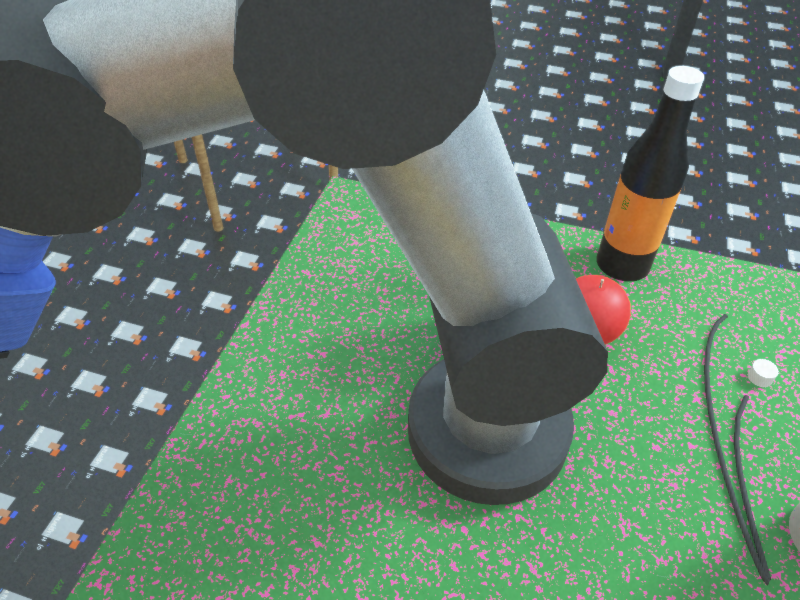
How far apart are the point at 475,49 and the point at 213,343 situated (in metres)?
1.602

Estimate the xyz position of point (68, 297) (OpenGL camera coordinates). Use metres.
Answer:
(-0.898, 0.007, -1.903)

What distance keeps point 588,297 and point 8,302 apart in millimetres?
481

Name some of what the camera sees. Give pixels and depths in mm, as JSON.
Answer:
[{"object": "bottle", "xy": [650, 182], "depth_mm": 675}]

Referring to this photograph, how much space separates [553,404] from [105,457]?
1343 mm

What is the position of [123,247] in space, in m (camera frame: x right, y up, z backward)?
(-0.803, 0.152, -2.040)

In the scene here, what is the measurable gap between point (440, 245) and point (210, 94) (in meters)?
0.148

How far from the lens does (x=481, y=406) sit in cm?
49.5

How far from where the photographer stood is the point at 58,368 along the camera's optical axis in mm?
1740

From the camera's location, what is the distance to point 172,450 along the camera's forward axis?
622mm

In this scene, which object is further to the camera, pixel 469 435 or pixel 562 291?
pixel 469 435

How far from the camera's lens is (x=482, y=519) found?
58.1 centimetres

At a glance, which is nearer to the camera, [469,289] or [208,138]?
[469,289]

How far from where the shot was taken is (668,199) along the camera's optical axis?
0.690 m

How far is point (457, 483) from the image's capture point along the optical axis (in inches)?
22.62

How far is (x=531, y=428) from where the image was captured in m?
0.575

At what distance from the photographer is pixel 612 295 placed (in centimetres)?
66.8

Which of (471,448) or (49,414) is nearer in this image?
(471,448)
